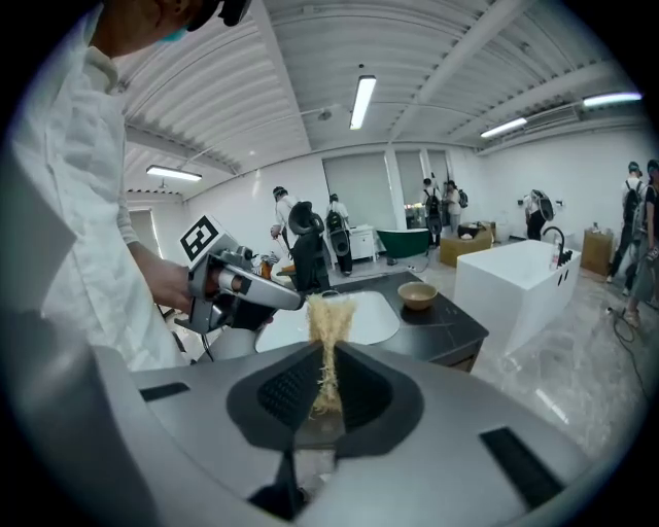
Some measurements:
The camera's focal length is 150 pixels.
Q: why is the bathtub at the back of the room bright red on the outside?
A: It isn't red, the tub at the back is dark green on the outside.
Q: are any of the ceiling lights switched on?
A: Yes, several are lit
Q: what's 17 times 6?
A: 102
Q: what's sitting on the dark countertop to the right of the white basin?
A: A tan bowl
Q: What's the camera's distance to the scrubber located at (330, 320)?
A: approx. 12 centimetres
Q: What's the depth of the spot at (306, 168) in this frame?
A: approx. 327 centimetres
